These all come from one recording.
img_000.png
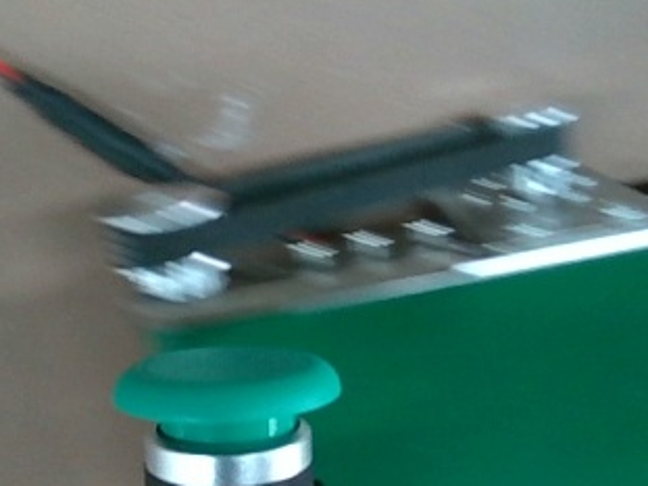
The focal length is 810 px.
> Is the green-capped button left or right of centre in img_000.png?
Left
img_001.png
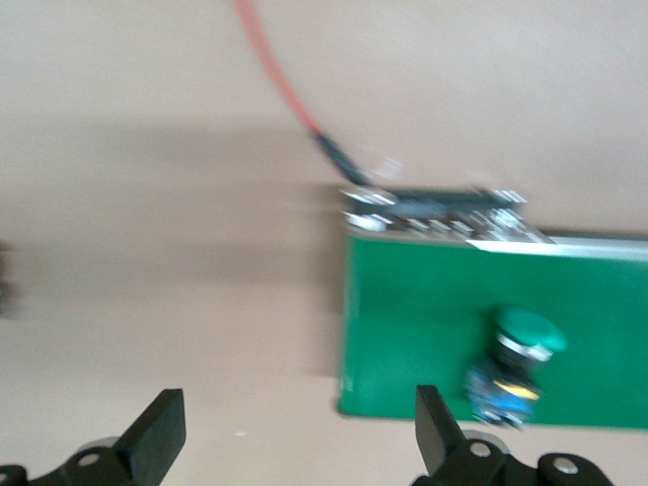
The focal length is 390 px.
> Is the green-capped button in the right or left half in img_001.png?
Right
